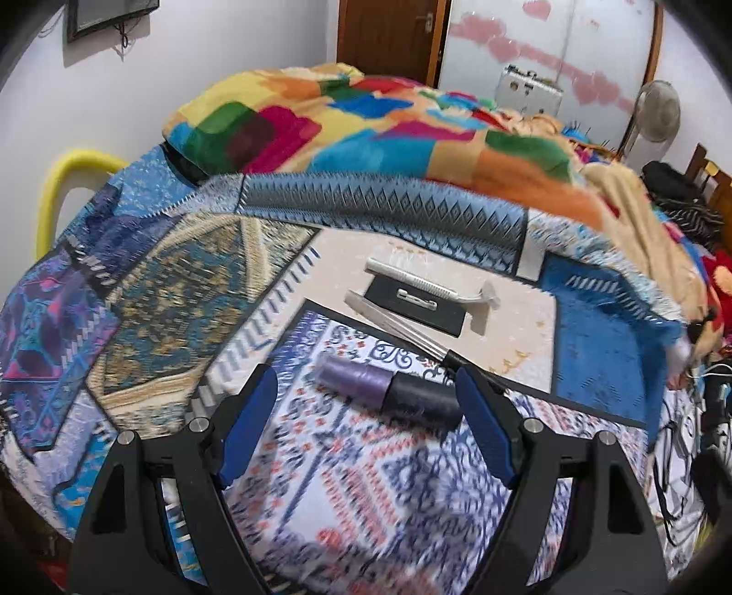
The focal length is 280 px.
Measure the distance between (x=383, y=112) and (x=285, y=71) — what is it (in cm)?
34.3

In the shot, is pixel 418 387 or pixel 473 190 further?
pixel 473 190

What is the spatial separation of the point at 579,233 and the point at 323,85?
0.552 meters

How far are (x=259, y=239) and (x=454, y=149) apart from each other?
219mm

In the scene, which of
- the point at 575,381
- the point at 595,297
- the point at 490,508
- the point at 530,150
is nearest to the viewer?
the point at 490,508

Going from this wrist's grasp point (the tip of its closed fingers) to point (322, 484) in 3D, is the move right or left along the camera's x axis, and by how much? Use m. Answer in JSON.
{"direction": "left", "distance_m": 0.022}

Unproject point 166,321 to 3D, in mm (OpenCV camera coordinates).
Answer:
(-153, 20, 176)

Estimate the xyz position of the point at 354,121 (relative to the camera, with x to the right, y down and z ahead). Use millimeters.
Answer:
(-19, -279, 388)

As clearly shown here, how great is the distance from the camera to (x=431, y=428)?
0.461 feet

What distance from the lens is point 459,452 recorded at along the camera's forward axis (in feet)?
0.431

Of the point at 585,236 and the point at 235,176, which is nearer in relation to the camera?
the point at 585,236

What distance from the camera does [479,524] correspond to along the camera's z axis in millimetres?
104

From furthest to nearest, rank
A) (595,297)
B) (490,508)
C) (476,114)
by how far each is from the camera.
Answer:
(476,114) > (595,297) > (490,508)

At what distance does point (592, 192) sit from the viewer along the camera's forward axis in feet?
0.901

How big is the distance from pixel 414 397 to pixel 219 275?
181 mm

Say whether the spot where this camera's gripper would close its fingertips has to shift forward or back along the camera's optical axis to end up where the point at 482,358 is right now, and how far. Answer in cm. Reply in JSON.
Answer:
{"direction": "forward", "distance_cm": 3.6}

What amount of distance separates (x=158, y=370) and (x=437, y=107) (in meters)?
0.666

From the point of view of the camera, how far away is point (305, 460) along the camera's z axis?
0.417 ft

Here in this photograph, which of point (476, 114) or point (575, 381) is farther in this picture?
point (476, 114)

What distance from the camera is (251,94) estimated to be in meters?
0.383

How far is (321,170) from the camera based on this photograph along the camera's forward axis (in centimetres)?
31.5

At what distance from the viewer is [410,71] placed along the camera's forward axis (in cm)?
178.9

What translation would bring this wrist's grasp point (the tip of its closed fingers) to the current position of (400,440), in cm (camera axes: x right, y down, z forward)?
(1.9, 4.4, 0.6)

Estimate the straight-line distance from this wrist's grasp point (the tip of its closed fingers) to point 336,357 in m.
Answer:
0.036

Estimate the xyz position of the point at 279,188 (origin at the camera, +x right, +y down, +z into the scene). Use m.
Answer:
(-0.114, -0.141, 0.339)

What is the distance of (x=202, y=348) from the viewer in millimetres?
163

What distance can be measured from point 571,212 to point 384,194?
21.5cm
